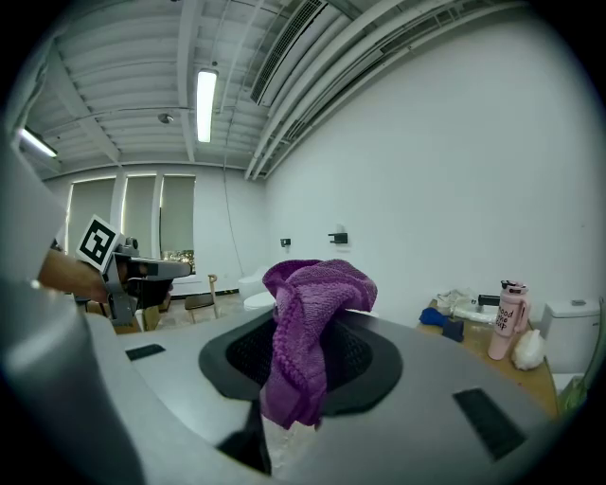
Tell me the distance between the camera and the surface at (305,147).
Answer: The surface at (305,147) sits about 179 cm away.
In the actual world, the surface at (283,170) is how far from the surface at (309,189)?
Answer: Close to 95 cm.
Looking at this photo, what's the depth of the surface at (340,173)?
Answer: Roughly 131 cm.
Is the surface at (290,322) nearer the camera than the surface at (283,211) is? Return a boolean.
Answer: True
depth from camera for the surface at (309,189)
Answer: Looks like 176 cm.
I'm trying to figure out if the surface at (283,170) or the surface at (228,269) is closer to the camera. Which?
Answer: The surface at (283,170), I think.
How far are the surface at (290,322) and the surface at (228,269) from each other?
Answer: approx 317 cm
